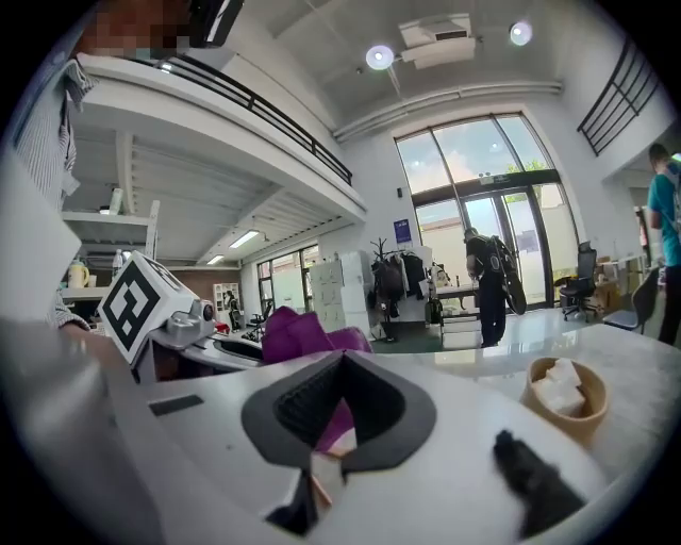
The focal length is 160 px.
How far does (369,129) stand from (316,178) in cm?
255.4

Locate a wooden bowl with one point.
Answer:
(563,400)

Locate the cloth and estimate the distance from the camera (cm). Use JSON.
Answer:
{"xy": [303, 332], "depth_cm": 14.9}

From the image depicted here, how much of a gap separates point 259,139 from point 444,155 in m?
3.730

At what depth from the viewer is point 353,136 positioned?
3449mm

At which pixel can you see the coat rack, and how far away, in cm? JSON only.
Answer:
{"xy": [388, 267], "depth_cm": 248.4}

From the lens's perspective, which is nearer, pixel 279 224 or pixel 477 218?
pixel 477 218

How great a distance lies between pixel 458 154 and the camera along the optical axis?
105.31 inches

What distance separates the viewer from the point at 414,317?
2917mm

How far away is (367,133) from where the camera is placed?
3.445m

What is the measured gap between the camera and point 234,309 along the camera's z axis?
5.030 meters

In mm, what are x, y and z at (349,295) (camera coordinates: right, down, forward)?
(109, 452, 3118)

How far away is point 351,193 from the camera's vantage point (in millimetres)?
2919

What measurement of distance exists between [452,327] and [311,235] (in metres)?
3.856

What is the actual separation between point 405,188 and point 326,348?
371.7 cm

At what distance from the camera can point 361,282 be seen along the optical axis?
3.056 meters

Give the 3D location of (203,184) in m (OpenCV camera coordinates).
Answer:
(-2.027, -1.268, 1.712)

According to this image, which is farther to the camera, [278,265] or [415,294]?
[278,265]

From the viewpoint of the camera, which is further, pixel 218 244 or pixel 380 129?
pixel 218 244

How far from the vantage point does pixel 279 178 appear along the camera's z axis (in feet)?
5.708
